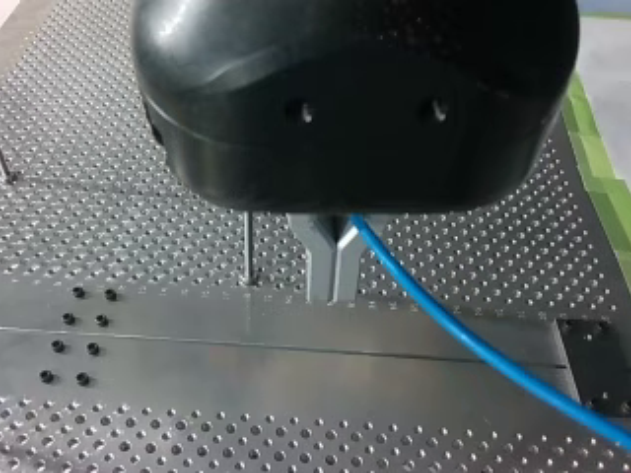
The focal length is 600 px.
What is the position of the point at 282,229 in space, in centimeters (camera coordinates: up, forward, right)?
(0.7, 63.5, -3.5)

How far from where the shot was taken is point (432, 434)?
0.484 m

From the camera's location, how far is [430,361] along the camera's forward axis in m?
0.533

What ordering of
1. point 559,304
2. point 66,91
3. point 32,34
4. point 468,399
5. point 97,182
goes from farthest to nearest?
point 32,34 > point 66,91 > point 97,182 > point 559,304 > point 468,399

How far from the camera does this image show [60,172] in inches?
26.46

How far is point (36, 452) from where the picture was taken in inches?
17.69

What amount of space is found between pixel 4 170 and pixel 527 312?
0.569 metres

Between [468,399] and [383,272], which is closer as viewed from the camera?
[468,399]

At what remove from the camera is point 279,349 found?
0.532 metres

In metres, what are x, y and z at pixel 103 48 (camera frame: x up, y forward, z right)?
(0.272, 0.863, -0.306)

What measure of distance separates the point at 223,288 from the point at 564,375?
0.319 meters

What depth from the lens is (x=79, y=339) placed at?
0.521 m

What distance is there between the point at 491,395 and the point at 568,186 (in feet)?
1.035

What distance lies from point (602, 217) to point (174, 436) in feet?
1.699

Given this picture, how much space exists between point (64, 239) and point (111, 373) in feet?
0.572

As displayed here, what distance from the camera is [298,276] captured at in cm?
59.2

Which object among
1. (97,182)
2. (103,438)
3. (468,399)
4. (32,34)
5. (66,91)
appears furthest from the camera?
(32,34)

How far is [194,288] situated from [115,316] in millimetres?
77

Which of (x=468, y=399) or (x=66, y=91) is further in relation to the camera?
(x=66, y=91)

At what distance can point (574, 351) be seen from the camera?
55.0 cm

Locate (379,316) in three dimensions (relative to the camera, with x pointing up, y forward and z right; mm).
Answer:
(-75, 566, 60)

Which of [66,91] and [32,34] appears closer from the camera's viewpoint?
[66,91]

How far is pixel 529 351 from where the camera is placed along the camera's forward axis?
553 mm
